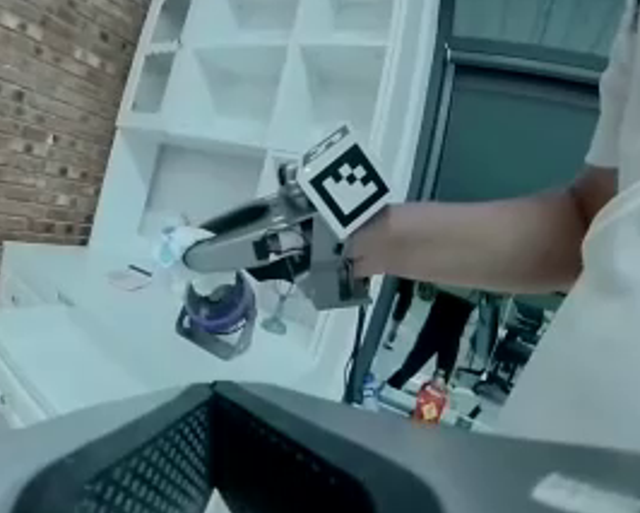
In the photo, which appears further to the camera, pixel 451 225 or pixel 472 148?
pixel 472 148

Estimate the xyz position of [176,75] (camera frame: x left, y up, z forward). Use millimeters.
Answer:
(481, 650, 1122)

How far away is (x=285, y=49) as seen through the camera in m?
1.03

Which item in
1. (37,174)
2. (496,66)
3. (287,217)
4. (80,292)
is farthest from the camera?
(496,66)

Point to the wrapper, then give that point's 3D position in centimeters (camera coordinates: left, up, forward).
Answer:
[181, 244], at (12.8, 1.0, 32.3)

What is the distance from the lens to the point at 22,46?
0.84 metres

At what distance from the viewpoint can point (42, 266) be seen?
90.9 cm

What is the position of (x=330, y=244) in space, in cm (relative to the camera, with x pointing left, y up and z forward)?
(-1.0, 1.0, 31.6)

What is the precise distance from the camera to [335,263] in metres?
0.33

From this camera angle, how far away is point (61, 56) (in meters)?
0.99

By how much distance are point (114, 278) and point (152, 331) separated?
0.32m

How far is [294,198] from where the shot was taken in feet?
1.07

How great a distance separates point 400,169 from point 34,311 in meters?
1.19

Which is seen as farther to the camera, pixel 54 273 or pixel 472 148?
pixel 472 148

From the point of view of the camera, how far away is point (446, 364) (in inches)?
63.40

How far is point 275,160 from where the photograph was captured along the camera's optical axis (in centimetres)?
102.8

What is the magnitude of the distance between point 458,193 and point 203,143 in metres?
1.04

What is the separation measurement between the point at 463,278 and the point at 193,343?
2.102 ft
